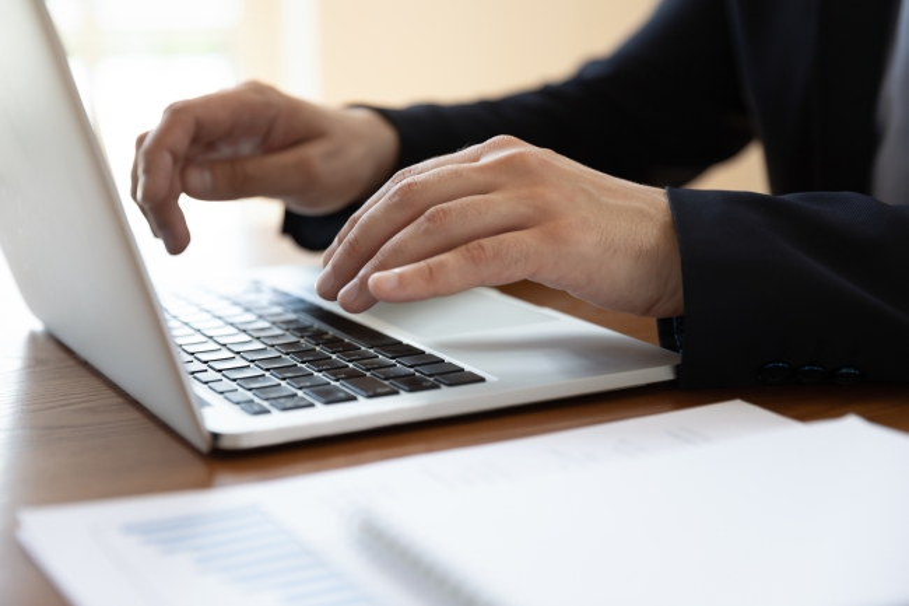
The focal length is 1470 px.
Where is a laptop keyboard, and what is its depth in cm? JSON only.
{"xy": [295, 354], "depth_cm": 77.2}
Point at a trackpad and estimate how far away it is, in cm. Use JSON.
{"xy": [457, 315], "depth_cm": 86.5}
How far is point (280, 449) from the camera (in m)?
0.667
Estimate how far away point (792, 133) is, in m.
1.229
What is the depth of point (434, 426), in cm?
69.5
